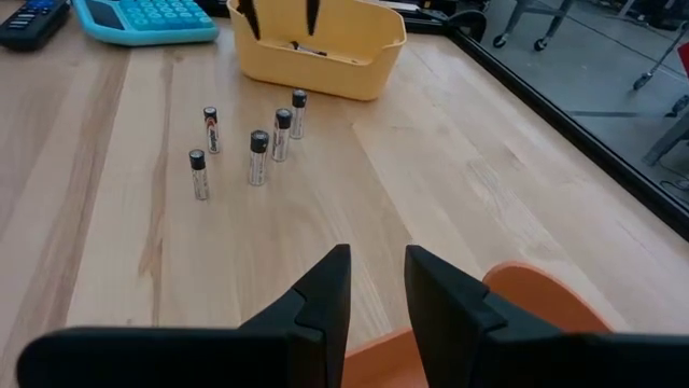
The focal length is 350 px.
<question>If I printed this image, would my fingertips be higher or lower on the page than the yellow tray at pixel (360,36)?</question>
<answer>In the image, the fingertips appear lower than the yellow tray at pixel (360,36).</answer>
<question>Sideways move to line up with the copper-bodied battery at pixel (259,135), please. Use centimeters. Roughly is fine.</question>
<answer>8 cm left or so.</answer>
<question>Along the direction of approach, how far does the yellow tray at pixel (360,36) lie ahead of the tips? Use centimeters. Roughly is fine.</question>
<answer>Something like 43 cm.</answer>
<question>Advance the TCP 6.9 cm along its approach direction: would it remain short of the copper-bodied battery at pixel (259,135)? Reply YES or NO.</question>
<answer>YES</answer>
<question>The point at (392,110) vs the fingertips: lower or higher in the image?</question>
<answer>In the image, the point at (392,110) appears higher than the fingertips.</answer>
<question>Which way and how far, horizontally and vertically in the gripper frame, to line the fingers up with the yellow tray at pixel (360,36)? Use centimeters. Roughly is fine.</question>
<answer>Shift 1 cm right and 9 cm up.</answer>
